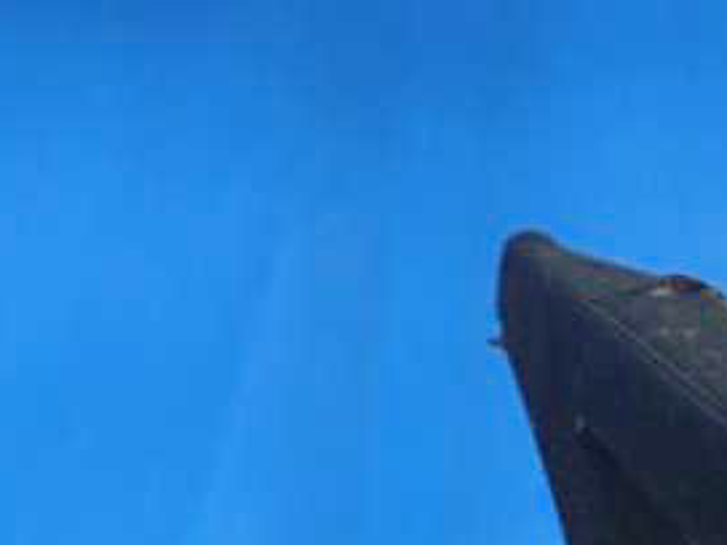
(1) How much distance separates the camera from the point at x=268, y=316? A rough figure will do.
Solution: 245 mm
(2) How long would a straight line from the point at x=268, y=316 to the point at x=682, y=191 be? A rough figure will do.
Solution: 62 mm
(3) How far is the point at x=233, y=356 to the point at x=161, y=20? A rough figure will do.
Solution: 49 mm
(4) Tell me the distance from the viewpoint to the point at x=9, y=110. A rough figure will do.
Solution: 237 mm
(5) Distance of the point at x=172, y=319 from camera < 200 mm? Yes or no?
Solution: No
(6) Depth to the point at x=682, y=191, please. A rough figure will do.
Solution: 247 mm
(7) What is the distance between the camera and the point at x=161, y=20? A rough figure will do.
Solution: 236 mm
